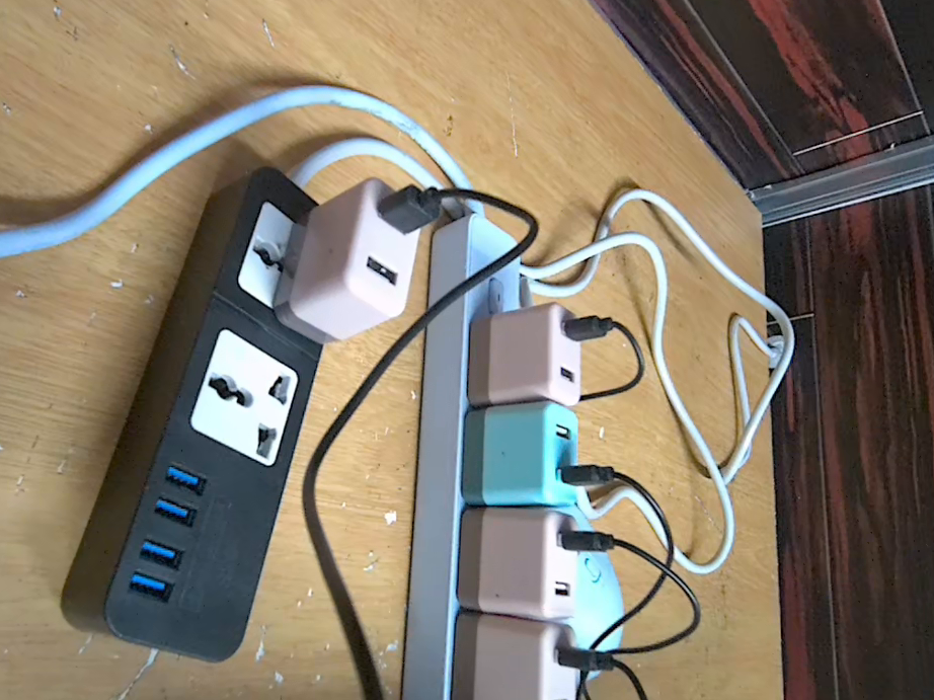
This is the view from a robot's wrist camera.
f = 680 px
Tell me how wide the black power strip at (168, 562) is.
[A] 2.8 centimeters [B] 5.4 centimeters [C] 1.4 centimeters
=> B
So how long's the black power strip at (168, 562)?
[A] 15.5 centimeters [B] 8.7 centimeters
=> A
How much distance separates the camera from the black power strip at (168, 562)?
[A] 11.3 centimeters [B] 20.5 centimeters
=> B
